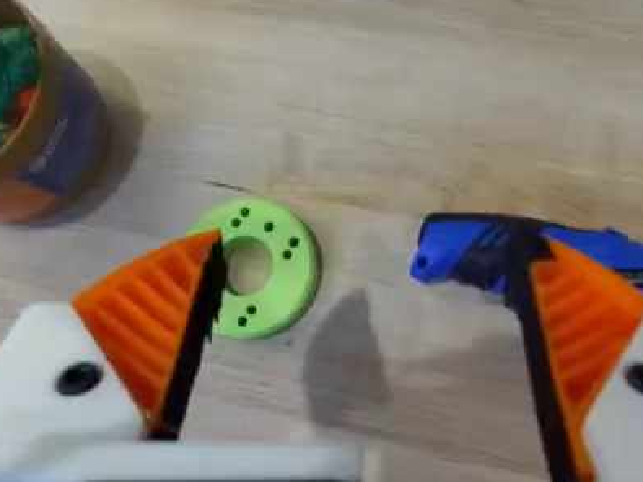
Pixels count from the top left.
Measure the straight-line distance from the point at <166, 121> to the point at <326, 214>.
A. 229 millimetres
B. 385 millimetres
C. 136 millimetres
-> C. 136 millimetres
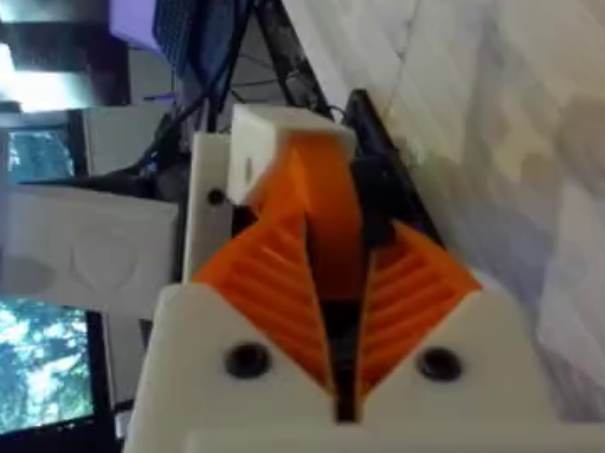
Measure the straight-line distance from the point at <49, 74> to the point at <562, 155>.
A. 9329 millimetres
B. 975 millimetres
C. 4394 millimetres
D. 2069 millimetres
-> D. 2069 millimetres
